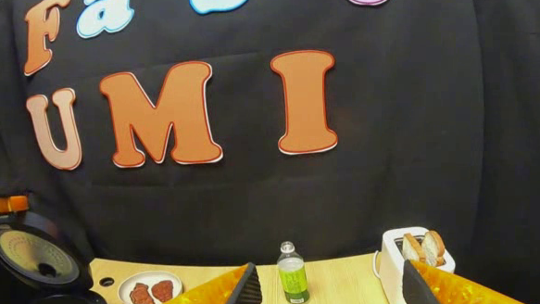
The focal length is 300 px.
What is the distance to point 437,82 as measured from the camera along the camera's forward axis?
72.7 centimetres

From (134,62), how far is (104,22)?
211 millimetres

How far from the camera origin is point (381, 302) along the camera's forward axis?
57.6 cm

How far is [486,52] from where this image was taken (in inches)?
26.70

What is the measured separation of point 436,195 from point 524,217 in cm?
30.0

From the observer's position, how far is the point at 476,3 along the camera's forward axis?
2.159ft

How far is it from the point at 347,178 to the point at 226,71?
0.47 m

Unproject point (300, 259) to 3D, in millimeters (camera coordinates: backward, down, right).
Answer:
(-606, 268, 58)

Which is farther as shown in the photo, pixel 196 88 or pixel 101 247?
pixel 101 247

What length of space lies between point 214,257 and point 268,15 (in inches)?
33.20

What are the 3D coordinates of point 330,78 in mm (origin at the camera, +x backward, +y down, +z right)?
(-740, -219, 154)

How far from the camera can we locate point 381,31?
69.9 cm

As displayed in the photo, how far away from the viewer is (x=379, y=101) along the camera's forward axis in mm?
747

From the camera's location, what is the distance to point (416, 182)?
79.6cm

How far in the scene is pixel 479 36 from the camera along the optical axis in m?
0.69

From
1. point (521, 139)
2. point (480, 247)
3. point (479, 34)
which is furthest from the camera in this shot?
point (480, 247)

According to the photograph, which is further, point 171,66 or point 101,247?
point 101,247

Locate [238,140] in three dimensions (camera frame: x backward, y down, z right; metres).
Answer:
(-0.802, -0.035, -0.086)

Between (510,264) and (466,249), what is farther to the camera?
(466,249)

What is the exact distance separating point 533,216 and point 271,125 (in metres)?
0.81

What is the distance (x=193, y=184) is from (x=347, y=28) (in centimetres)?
66.2

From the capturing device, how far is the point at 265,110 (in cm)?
77.5

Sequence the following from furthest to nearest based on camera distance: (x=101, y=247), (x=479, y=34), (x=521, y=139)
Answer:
(x=101, y=247) → (x=479, y=34) → (x=521, y=139)
